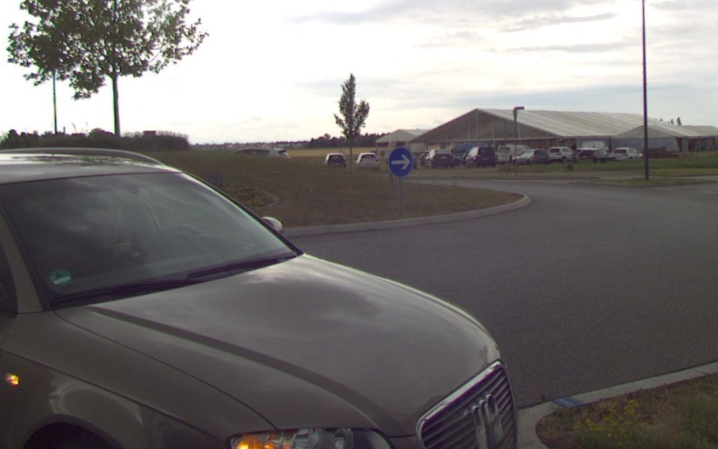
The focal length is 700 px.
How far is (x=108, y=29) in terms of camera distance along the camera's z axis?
1825 cm

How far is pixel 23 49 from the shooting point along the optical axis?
19.0m

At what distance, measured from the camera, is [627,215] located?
47.7 ft

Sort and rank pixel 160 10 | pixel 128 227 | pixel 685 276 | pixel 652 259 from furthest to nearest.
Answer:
pixel 160 10 > pixel 652 259 > pixel 685 276 > pixel 128 227

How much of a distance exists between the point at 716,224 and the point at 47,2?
18.0 m

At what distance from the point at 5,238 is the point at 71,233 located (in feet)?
1.26

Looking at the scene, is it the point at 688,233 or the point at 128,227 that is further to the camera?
the point at 688,233

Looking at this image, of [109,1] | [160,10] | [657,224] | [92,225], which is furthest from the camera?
[160,10]

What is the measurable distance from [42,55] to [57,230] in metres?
17.3

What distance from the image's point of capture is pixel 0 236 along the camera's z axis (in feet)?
13.9

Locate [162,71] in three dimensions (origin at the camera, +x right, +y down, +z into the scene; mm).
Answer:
(-6387, -4850, 22240)

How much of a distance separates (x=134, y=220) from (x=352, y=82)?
3723 centimetres

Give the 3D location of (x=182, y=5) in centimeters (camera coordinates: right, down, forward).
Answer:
(-536, -646, 2057)

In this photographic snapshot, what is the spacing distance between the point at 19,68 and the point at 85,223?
1846cm

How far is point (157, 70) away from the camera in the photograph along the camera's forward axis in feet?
71.7

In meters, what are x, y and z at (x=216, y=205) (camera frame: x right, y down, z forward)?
(-0.73, -0.10, 3.56)

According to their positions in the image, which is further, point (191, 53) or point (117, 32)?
point (191, 53)

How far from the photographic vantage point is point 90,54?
1957 centimetres

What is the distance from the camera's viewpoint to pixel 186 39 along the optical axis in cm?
1952

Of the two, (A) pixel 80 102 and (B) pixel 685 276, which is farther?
(A) pixel 80 102

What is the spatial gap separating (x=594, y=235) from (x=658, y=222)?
2554mm

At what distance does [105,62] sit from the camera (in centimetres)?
2077

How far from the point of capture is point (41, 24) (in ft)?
60.0
